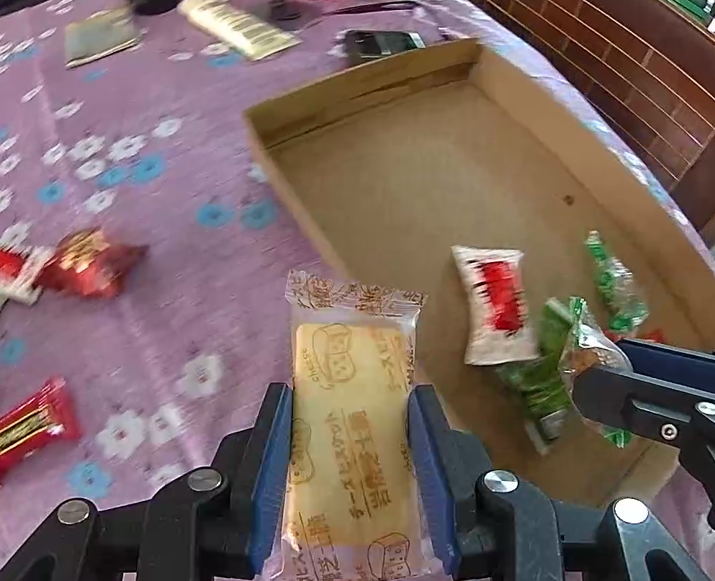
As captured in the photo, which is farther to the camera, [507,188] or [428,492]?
[507,188]

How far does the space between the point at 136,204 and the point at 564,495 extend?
306 mm

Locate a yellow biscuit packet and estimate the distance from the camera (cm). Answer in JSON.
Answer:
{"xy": [352, 440], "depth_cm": 11.7}

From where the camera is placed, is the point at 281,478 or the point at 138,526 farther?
the point at 281,478

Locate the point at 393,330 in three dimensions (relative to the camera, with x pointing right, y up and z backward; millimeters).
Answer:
(11, -12, -135)

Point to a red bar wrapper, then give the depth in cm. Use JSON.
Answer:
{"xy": [21, 429], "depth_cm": 16.4}

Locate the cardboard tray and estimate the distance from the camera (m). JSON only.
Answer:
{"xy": [356, 101], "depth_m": 0.287}

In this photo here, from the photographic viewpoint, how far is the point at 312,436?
115mm

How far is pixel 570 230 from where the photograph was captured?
0.889 ft

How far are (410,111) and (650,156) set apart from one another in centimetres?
80.4

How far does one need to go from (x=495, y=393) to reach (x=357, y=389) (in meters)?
0.120

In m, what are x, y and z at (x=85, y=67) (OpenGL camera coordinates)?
(-0.267, 0.219, -0.334)

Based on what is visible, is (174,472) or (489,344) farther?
(489,344)

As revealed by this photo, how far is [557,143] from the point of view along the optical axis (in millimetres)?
296

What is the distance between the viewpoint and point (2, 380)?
0.613 ft

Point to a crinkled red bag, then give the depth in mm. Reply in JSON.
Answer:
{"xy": [93, 263], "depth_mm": 203}

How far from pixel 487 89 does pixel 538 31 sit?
805 millimetres

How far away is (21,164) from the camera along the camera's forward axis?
0.262 metres

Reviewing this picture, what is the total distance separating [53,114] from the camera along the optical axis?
293mm

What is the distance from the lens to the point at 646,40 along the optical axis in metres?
0.661

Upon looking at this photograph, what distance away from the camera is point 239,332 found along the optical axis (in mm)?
225

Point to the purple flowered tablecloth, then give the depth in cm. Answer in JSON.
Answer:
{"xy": [125, 145], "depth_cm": 28.4}
